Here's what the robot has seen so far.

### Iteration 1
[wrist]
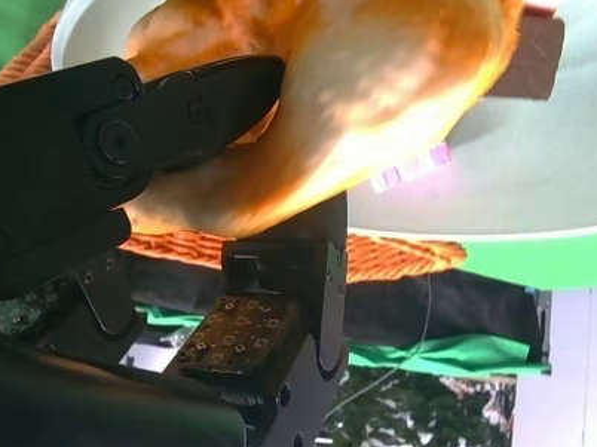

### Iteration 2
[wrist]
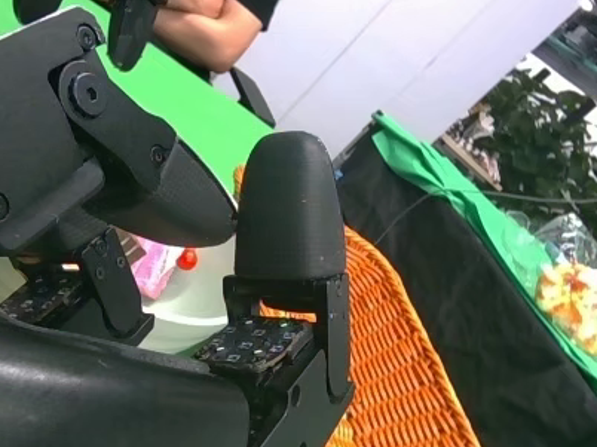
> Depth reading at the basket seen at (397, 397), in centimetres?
The estimated depth of the basket seen at (397, 397) from the camera is 45.0 centimeters.
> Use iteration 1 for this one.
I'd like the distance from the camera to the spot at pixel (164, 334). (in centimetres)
The spot at pixel (164, 334) sits 110.2 centimeters from the camera.
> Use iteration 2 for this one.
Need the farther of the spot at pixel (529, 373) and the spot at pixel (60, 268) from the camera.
From the camera's viewpoint, the farther of the spot at pixel (529, 373) and the spot at pixel (60, 268) is the spot at pixel (529, 373).
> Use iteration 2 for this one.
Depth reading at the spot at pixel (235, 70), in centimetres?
From where the picture was taken, the spot at pixel (235, 70) is about 124.7 centimeters away.
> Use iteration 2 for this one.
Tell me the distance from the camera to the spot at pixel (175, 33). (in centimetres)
By my estimate, the spot at pixel (175, 33) is 100.3 centimeters from the camera.
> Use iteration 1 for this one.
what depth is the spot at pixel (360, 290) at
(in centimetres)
The spot at pixel (360, 290) has a depth from the camera of 101.7 centimeters.
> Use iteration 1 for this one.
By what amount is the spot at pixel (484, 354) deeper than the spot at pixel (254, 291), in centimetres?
Depth-wise, the spot at pixel (484, 354) exceeds the spot at pixel (254, 291) by 98.0 centimeters.
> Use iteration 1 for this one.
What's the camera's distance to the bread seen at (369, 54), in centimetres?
The depth at the bread seen at (369, 54) is 9.0 centimeters.
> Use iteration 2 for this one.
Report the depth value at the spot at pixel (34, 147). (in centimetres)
In camera coordinates, the spot at pixel (34, 147) has a depth of 7.4 centimeters.
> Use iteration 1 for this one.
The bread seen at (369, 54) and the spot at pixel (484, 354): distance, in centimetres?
The distance from the bread seen at (369, 54) to the spot at pixel (484, 354) is 109.8 centimeters.
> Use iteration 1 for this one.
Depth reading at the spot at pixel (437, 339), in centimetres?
The spot at pixel (437, 339) sits 106.2 centimeters from the camera.
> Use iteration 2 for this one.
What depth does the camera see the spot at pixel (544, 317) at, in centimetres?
In camera coordinates, the spot at pixel (544, 317) has a depth of 93.7 centimeters.
